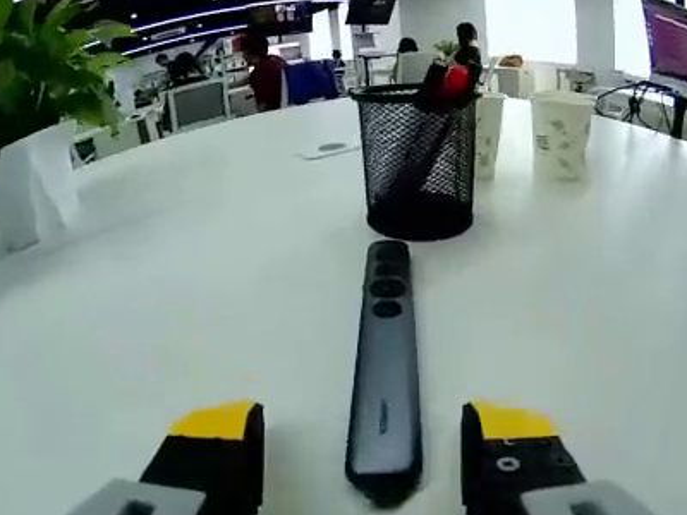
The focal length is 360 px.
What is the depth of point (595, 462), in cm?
9.4
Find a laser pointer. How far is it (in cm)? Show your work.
Position in the image: (387, 380)
Edge pixels: (354, 374), (418, 374)
Size in the image = 418 - 354 = 64 px
Physical size: about 2.5 cm
Depth = focal length * physical size / size in the image = 360 * 2.5 / 64 = 14.1 cm
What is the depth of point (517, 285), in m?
0.19
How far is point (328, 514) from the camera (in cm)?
9.5
